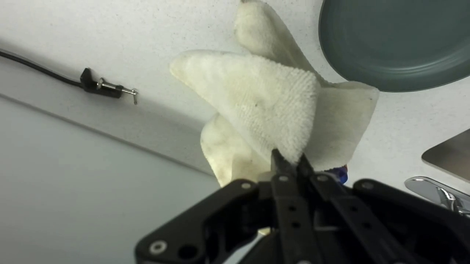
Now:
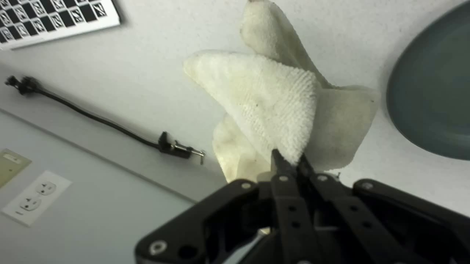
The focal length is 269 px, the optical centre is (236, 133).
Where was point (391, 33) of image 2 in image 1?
out of view
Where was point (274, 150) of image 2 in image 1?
moved
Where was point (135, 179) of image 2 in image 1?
[57, 122]
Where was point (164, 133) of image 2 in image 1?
[87, 70]
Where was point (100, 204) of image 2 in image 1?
[16, 151]
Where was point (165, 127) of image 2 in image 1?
[89, 64]
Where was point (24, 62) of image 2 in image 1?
out of view
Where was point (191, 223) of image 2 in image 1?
on the gripper
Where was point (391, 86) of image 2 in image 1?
[322, 14]
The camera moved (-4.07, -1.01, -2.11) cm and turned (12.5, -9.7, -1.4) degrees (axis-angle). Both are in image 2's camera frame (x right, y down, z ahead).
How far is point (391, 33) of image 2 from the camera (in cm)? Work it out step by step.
In image 1: out of view, so can't triangulate
Estimated depth ≈ 37.2 cm
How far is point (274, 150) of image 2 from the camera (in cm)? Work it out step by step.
In image 1: it moved, so can't triangulate
Estimated depth ≈ 16.4 cm
